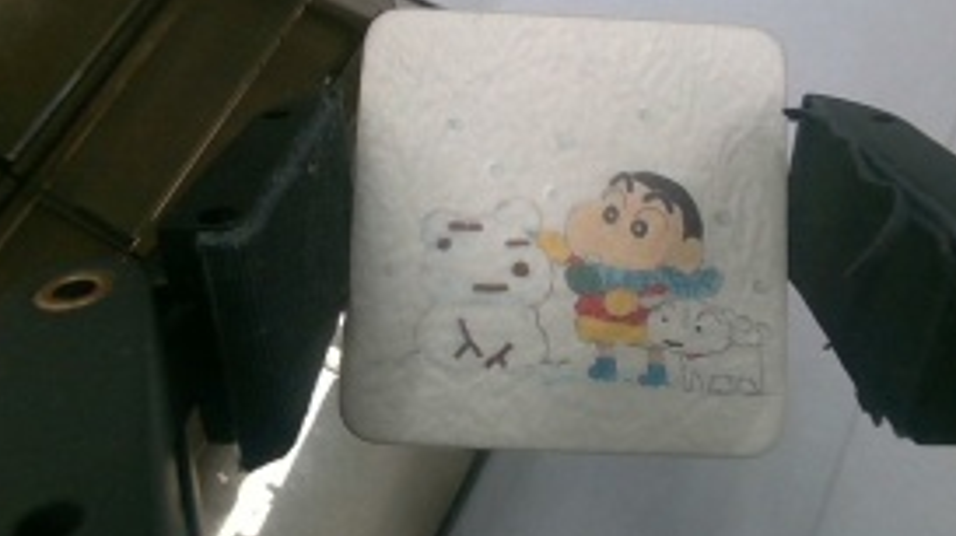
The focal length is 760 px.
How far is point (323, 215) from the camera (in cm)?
8.4
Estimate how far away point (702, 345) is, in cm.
9.0
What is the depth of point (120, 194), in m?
0.125
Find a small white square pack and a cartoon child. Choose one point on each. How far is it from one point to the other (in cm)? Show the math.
Small white square pack: pixel (565, 306), depth ≈ 8.9 cm
Cartoon child: pixel (628, 246), depth ≈ 9.0 cm
Difference across the image ≈ 1.0 cm
Depth difference = 9.0 - 8.9 = 0.1 cm
Total distance = sqrt(difference across the image^2 + depth difference^2) = sqrt(1.0^2 + 0.1^2) = 1.0 cm
